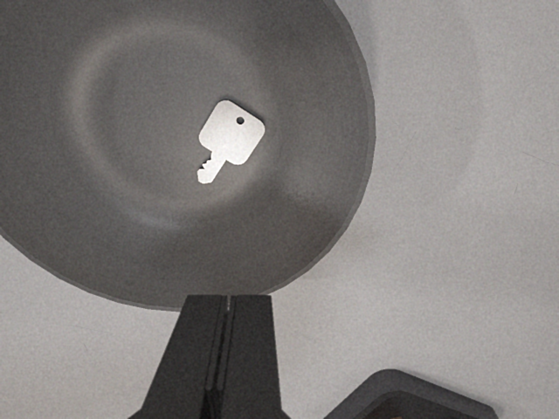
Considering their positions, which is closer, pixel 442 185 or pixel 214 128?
pixel 214 128

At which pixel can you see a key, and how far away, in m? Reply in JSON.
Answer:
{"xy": [228, 137], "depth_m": 0.174}

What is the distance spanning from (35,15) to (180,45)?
0.175 feet

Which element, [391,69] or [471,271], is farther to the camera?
[471,271]

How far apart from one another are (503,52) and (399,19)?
5.3cm

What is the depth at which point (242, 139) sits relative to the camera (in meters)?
0.175

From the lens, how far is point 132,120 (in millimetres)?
172

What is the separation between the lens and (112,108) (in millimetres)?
169

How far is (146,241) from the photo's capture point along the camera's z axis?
196 millimetres

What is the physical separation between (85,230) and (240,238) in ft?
0.259

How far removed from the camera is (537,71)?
17.4 centimetres

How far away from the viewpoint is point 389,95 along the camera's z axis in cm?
17.6

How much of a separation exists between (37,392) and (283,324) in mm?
197

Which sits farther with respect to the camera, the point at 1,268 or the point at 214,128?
the point at 1,268

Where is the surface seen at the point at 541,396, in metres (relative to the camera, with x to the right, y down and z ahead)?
(0.224, 0.160, 0.310)

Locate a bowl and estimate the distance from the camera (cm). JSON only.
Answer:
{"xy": [141, 152], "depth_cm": 18.0}

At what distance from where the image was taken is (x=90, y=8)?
0.142 m

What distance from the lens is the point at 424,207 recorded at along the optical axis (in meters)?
0.209

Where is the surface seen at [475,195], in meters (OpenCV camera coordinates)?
(0.112, -0.008, 0.206)
